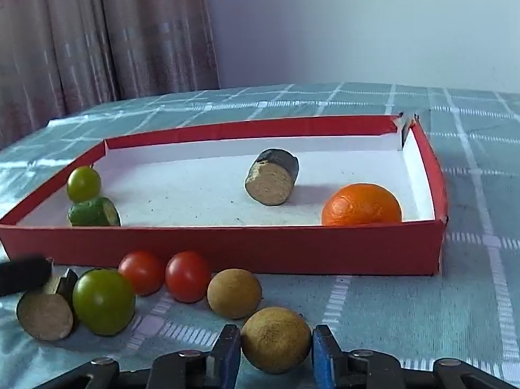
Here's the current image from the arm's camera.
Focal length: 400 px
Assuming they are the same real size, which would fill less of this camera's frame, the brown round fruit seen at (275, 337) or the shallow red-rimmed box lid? the shallow red-rimmed box lid
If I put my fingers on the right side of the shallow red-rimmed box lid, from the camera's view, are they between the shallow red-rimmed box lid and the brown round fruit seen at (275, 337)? no
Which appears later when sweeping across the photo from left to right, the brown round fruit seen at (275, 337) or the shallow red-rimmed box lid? the shallow red-rimmed box lid
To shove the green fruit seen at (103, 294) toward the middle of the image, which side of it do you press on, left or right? left
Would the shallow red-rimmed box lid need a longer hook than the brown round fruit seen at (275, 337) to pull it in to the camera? yes
